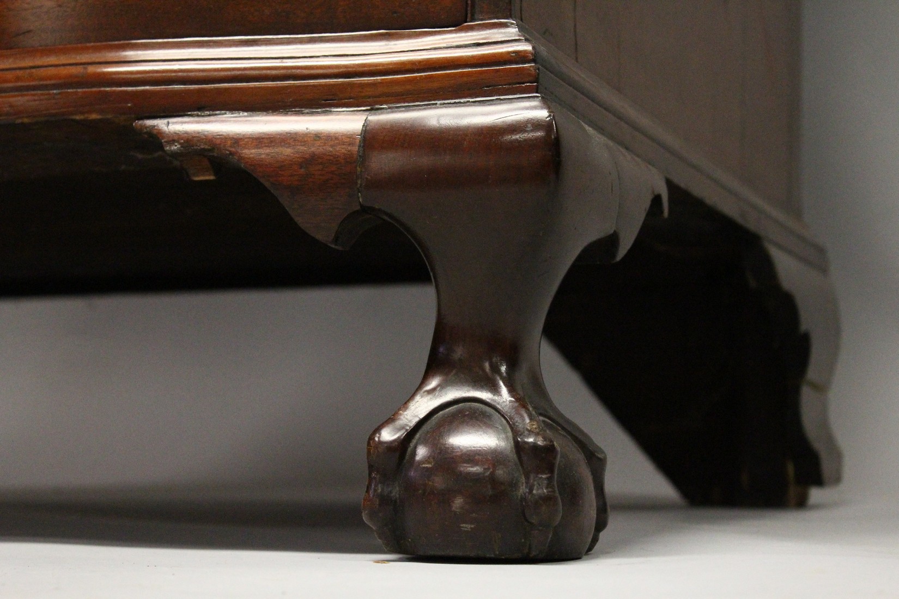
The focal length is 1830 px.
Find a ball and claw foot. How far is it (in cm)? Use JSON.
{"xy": [482, 489], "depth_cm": 61.9}
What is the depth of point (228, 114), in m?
0.676
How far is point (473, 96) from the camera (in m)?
0.649
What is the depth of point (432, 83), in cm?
65.5
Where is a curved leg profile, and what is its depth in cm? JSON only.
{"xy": [486, 301], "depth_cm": 64.4}
